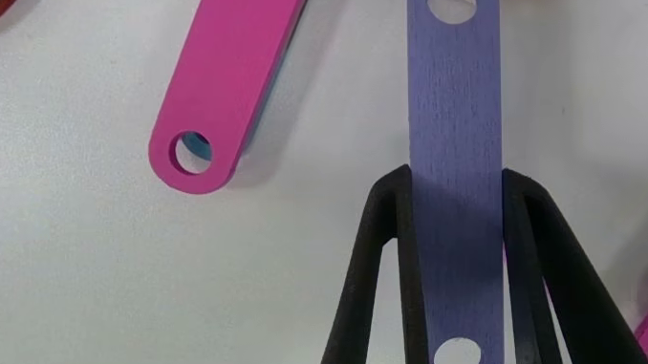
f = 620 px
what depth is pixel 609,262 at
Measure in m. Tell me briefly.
About 0.145 m from the camera.
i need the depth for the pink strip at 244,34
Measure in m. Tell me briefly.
0.141 m.
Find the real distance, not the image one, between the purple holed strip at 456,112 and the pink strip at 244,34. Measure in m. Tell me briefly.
0.053 m or so.
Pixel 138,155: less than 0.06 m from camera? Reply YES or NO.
NO
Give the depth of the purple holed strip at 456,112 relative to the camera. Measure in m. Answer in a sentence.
The depth is 0.117 m.
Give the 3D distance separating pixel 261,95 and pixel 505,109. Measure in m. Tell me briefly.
Looks like 0.057 m.
